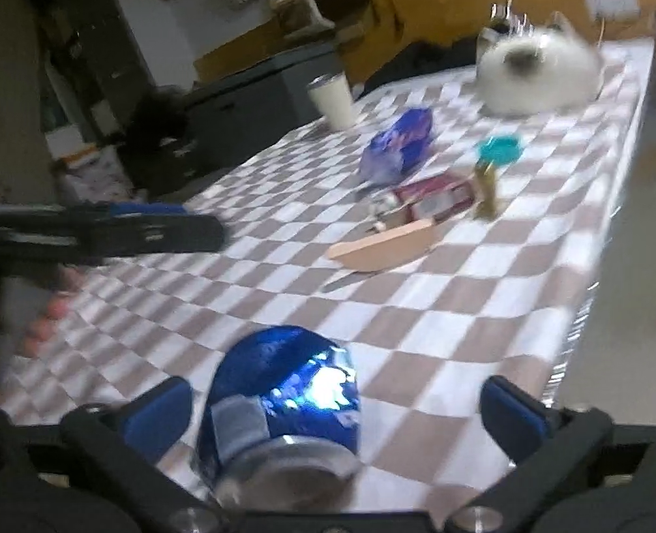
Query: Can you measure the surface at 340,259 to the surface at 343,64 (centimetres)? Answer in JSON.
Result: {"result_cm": 173.7}
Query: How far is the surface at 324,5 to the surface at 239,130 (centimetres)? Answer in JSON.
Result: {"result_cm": 63.9}
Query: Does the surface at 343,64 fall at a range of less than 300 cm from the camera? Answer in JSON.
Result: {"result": true}
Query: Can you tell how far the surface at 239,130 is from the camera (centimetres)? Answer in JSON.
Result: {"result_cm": 199.6}
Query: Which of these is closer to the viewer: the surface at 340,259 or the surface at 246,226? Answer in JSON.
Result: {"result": "surface at 340,259"}
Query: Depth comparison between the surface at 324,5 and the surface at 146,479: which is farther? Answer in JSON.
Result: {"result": "surface at 324,5"}
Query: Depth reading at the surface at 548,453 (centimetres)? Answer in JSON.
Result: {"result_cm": 7.2}
